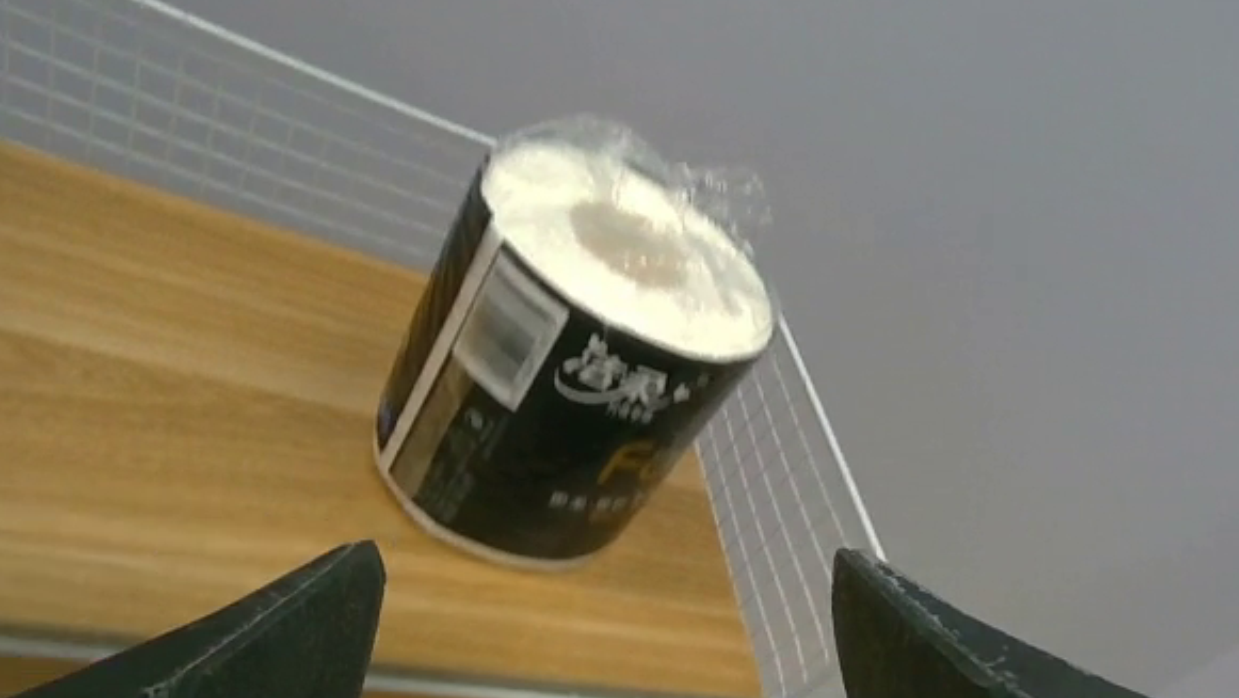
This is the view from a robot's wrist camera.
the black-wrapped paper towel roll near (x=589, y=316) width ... 9.0 cm
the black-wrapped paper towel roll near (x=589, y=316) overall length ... 13.4 cm
